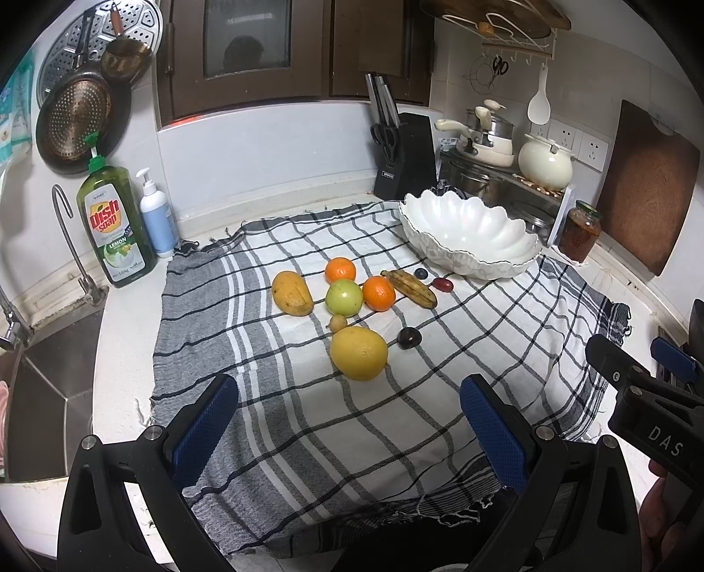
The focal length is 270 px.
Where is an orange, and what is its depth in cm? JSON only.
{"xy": [377, 291], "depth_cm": 34.2}
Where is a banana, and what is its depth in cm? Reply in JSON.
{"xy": [401, 280], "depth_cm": 38.2}
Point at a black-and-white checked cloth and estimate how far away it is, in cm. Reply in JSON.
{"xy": [316, 447], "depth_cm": 22.7}
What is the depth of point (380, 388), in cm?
27.8
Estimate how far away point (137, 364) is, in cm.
27.5
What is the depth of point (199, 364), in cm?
28.4
